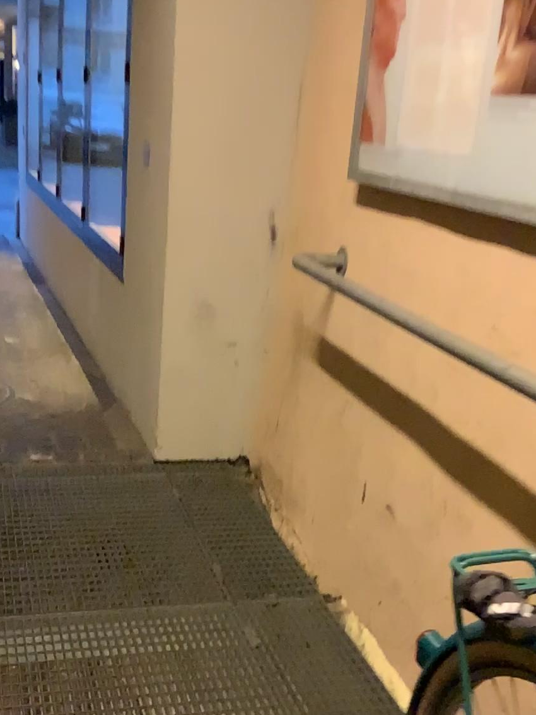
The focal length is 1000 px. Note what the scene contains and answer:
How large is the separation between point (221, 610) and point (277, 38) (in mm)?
1963

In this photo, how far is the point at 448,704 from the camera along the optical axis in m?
1.37

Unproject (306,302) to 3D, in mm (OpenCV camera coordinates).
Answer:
(126, -180, 3354)

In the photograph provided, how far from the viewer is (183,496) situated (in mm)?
3429

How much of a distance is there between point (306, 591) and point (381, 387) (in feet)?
2.06

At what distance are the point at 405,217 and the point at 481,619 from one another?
156 centimetres

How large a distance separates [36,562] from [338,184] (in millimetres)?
1448

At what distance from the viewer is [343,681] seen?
234 cm

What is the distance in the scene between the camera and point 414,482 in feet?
8.09

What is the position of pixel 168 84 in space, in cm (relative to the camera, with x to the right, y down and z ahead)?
(-33, -90, 340)

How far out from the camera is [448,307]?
93.9 inches

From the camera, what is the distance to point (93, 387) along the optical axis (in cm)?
447

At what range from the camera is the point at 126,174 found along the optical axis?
4198mm

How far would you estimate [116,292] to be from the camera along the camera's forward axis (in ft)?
14.0

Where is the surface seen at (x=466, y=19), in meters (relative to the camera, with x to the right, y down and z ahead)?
(0.44, -0.75, 2.29)

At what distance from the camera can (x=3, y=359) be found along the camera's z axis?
4.74 meters
